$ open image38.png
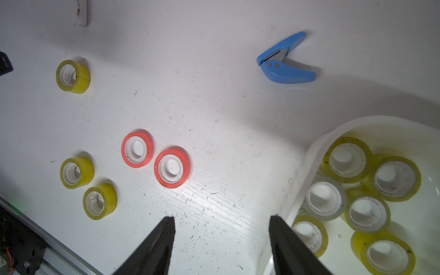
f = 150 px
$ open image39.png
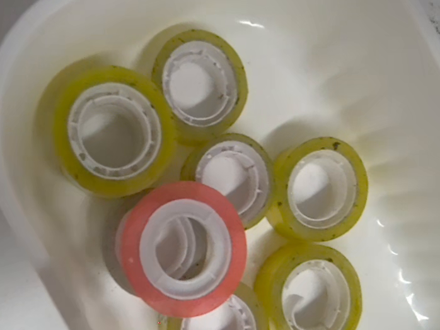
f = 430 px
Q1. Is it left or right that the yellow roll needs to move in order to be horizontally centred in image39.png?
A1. left

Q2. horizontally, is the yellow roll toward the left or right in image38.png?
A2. left

